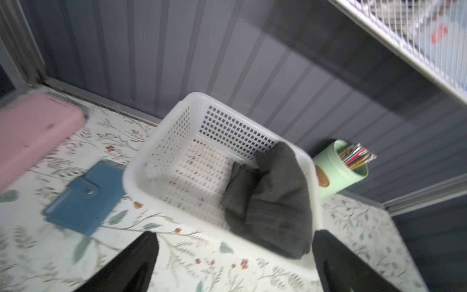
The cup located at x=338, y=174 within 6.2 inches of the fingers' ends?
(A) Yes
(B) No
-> (B)
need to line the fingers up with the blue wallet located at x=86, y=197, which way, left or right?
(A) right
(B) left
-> (B)
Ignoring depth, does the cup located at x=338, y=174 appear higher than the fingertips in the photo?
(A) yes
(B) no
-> (A)
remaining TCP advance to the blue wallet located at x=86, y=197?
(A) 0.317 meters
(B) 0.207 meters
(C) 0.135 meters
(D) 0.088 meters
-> (C)
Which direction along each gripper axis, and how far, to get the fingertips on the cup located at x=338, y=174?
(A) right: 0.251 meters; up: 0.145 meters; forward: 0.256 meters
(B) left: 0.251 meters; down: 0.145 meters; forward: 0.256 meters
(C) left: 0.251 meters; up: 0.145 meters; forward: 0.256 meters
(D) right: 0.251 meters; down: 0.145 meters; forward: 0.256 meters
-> (D)
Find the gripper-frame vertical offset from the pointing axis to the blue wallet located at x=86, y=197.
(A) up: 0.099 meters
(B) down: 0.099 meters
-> (B)
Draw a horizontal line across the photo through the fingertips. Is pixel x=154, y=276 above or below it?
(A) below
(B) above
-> (A)
